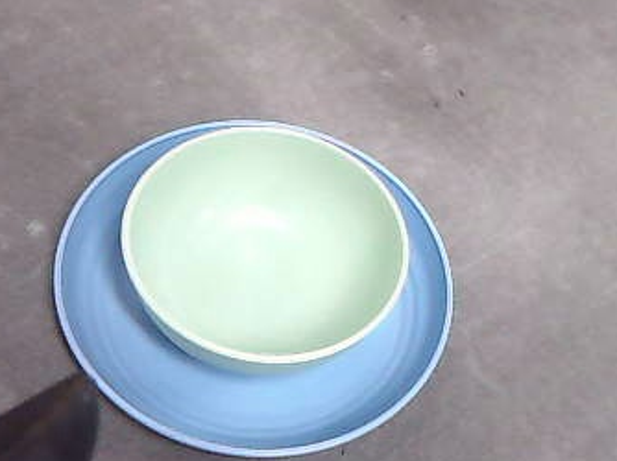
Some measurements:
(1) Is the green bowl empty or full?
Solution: The green bowl is empty.
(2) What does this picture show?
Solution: A pale green bowl sits on a blue plate on a grey surface, with a dark object poking in at the lower left corner.
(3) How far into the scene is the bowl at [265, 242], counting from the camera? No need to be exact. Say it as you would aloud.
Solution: forty-six centimetres
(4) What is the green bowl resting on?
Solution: A blue plate
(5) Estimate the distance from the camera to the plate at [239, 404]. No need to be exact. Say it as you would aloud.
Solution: forty-one centimetres
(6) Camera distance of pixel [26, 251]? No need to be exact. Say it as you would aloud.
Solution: forty-five centimetres
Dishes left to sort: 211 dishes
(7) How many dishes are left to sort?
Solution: There are 211 dishes left to sort.
